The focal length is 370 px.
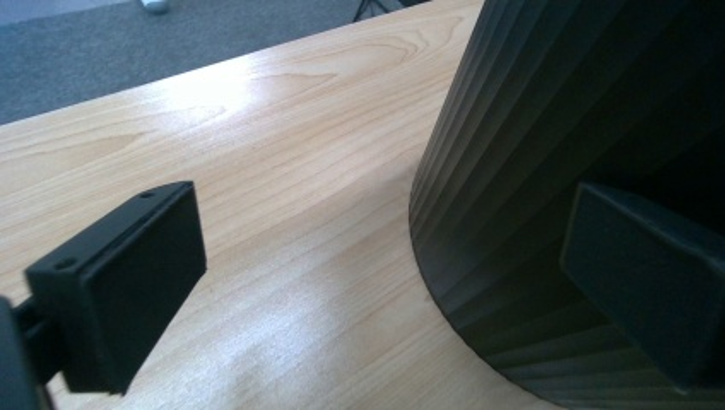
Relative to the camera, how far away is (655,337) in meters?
0.066

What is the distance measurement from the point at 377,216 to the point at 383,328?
0.065 meters

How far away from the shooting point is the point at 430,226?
7.40 inches

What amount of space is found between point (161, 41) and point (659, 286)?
1.387 metres

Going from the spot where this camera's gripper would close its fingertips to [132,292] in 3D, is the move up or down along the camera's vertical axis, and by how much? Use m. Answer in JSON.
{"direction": "down", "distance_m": 0.020}

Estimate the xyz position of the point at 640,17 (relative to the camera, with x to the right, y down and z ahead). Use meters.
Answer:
(0.052, -0.035, 0.069)

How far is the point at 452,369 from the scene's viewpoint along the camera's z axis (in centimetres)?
18.2

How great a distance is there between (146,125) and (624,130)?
9.46 inches

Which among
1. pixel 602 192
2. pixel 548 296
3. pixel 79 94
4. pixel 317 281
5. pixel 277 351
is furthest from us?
pixel 79 94

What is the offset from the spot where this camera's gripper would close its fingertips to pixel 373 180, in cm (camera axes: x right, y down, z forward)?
(0.2, -1.1, 12.5)

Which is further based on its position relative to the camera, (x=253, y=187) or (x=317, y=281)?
(x=253, y=187)

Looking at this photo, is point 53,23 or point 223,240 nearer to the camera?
point 223,240

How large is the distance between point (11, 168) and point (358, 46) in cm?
23.7

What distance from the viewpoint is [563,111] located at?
8.6cm

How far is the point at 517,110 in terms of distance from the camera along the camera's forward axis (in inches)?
3.84

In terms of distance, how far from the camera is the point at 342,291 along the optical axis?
0.633 ft

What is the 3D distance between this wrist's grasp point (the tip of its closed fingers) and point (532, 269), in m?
0.056

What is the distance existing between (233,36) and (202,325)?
50.01 inches

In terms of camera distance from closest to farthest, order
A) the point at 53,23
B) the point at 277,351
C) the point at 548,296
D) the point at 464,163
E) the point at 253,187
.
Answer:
the point at 548,296, the point at 464,163, the point at 277,351, the point at 253,187, the point at 53,23

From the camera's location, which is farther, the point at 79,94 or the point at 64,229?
the point at 79,94

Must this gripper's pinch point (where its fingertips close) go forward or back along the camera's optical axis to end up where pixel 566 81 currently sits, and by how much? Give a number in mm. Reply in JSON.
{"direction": "back", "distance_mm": 25}

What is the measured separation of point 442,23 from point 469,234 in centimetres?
26.0

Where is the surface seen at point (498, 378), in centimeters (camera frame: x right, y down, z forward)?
(6.8, 8.6, 18.3)

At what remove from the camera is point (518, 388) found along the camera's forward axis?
0.182 metres

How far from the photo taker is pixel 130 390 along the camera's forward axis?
6.12 inches

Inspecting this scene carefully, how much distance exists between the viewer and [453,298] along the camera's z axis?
0.180 metres

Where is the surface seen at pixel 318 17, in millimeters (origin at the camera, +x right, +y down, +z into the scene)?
(-160, -692, 1362)
